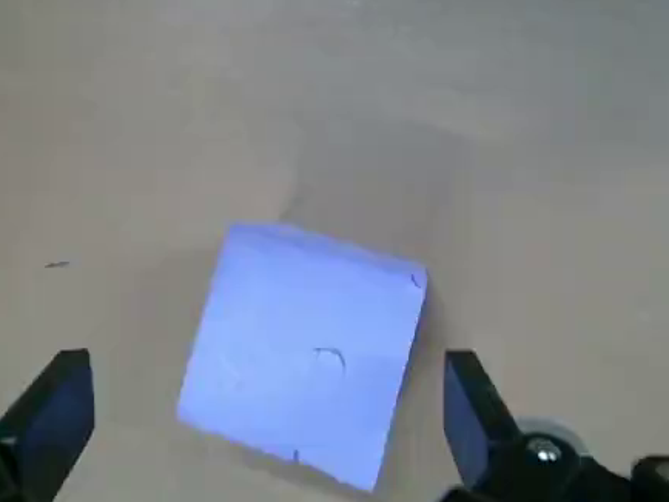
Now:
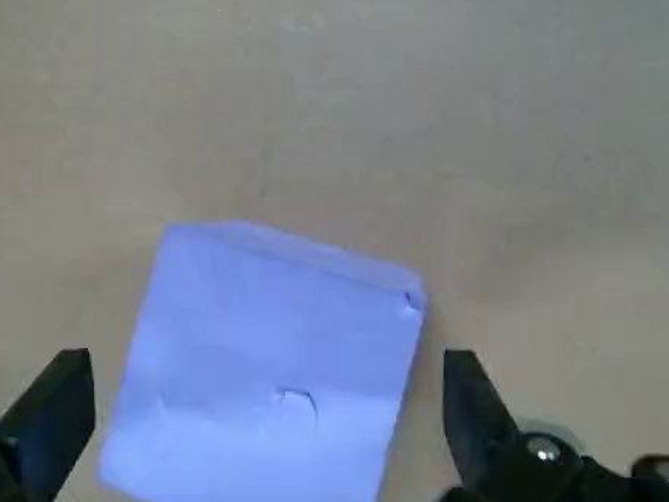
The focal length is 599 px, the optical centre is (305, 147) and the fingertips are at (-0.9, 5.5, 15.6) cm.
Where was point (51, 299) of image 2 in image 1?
[125, 290]
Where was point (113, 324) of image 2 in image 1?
[181, 306]
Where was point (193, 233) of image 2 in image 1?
[251, 231]
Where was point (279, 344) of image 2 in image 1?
[315, 315]
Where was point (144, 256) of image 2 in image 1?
[208, 252]
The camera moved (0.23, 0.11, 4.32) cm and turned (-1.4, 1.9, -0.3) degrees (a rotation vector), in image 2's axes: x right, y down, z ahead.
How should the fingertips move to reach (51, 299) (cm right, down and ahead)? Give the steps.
Match in image 1: (125, 290)
Lens distortion: small
Without the rotation = (125, 290) rotated by (1.4, -1.9, 0.3) degrees = (103, 275)
Parallax in x = 103 − 51 = 52 px
Pixels from centre = 103 − 305 = -202 px
Depth = (focal length × move right − pixels from centre × move ahead) ÷ parallax = (599 × 0.23 − (-202) × 4.32) ÷ 52 = (137.77 − (-872.64)) ÷ 52 = 1010.41 ÷ 52 = 19.4 cm
Right of the camera = (x − centre x) × depth ÷ focal length = (51 − 305) × 19.4 ÷ 599 = -8.2 cm
Down from the camera = (y − centre y) × depth ÷ focal length = (299 − 147) × 19.4 ÷ 599 = 4.9 cm
From the fingertips = (right, down, depth) − fingertips = (-8.2, 4.9, 19.4) − (-0.9, 5.5, 15.6) = (-7.3, -0.6, 3.8) cm
If I closed now, would that point be between the fingertips? no
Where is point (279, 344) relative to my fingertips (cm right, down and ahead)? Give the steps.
Match in image 1: (315, 315)
Lens distortion: small
Without the rotation = (315, 315) rotated by (1.4, -1.9, 0.3) degrees = (294, 299)
Parallax in y = 299 − 344 = -45 px
Pixels from centre = 299 − 147 = 152 px
Depth = (focal length × move down − pixels from centre × move ahead) ÷ parallax = (599 × 0.11 − 152 × 4.32) ÷ (-45) = (65.89 − 656.64) ÷ (-45) = -590.75 ÷ (-45) = 13.1 cm
Right of the camera = (x − centre x) × depth ÷ focal length = (279 − 305) × 13.1 ÷ 599 = -0.6 cm
Down from the camera = (y − centre y) × depth ÷ focal length = (344 − 147) × 13.1 ÷ 599 = 4.3 cm
From the fingertips = (right, down, depth) − fingertips = (-0.6, 4.3, 13.1) − (-0.9, 5.5, 15.6) = (0.3, -1.2, -2.5) cm
If I closed now, would that point be between the fingertips? maybe
